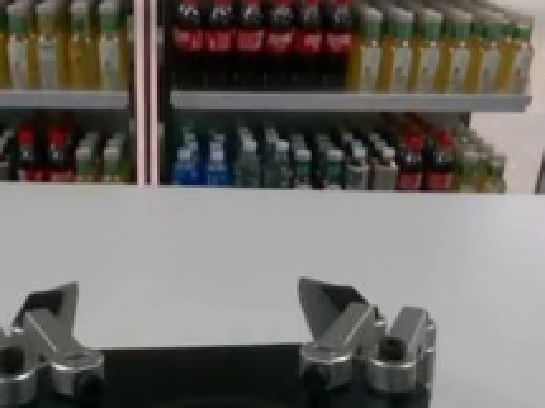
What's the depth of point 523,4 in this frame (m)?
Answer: The camera sees point 523,4 at a depth of 1.6 meters.
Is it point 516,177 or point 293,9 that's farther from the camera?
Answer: Between point 516,177 and point 293,9, the more distant from the lens is point 516,177.
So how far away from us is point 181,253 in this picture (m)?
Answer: Point 181,253 sits 0.5 meters from the camera.
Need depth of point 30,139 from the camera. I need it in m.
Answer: Relative to the camera, point 30,139 sits at a depth of 1.4 meters.
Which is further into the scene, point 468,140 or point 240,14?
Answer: In terms of distance to the camera, between point 468,140 and point 240,14 the larger belongs to point 468,140.
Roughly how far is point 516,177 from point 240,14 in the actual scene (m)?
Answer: As the crow flies, point 516,177 to point 240,14 is 0.9 meters.
